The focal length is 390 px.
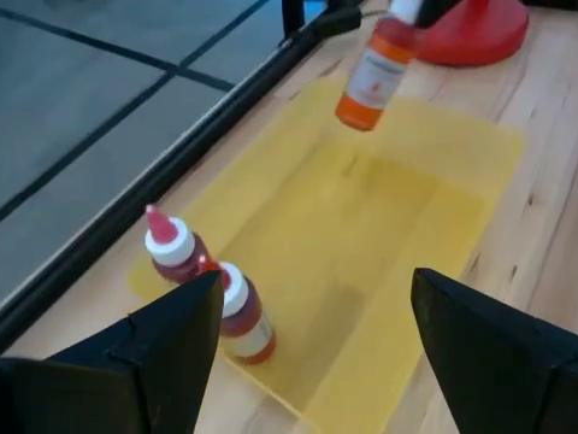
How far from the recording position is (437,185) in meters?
0.352

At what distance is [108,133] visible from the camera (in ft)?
6.069

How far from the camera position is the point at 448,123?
13.73 inches

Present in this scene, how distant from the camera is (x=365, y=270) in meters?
0.310

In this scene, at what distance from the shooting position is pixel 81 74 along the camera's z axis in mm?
2213

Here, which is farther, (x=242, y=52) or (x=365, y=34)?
(x=242, y=52)

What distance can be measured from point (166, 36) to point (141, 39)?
6.44 inches

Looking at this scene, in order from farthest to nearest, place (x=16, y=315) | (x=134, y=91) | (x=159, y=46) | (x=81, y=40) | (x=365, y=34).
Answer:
(x=81, y=40), (x=159, y=46), (x=134, y=91), (x=365, y=34), (x=16, y=315)

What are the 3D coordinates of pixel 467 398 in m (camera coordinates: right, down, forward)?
(0.037, 0.038, 0.080)

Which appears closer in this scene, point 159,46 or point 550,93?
point 550,93

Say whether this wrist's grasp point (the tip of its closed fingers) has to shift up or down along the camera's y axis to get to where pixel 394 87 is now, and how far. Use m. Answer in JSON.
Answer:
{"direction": "up", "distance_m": 0.112}

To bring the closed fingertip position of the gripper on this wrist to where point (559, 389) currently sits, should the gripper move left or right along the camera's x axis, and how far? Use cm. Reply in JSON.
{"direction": "right", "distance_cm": 3.1}

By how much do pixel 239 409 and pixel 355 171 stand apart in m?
0.228

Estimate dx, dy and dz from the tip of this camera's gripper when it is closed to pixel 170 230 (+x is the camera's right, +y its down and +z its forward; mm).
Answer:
(-78, -12, 116)

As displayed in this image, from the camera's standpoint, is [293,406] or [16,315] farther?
[16,315]

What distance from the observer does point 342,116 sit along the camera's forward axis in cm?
29.7

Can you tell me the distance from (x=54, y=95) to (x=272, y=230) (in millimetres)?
2282

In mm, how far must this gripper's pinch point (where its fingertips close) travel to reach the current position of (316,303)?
194

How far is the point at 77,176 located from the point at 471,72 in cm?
168.5

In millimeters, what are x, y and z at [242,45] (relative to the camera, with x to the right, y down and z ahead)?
(-258, -950, 2161)

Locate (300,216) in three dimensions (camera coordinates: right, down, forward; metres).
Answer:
(0.010, -0.001, 0.350)

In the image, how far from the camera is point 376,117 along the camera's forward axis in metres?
0.290

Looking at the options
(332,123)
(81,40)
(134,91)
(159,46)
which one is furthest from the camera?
(81,40)

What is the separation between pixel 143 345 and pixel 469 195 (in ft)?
1.091

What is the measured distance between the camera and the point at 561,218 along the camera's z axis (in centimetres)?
31.6

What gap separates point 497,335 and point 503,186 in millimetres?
315

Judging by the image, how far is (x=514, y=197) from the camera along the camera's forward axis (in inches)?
13.18
